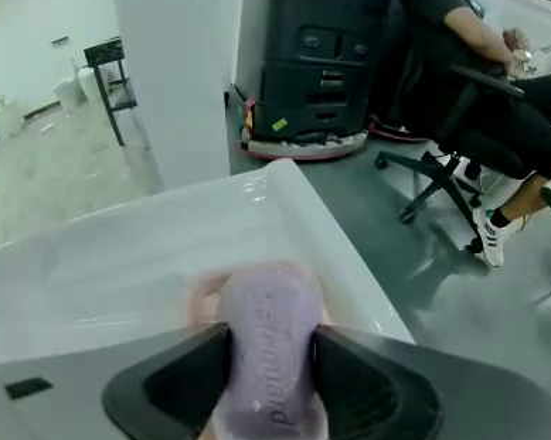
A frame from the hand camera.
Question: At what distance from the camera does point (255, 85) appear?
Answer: Approximately 79.1cm

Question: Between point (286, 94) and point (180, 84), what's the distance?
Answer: Approximately 43.7cm

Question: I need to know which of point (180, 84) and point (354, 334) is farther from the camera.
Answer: Point (180, 84)

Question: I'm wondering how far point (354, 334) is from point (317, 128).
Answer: Approximately 97.8cm

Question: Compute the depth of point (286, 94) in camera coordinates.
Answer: Approximately 77.8cm

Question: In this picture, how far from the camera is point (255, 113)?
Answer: Approximately 86.5cm

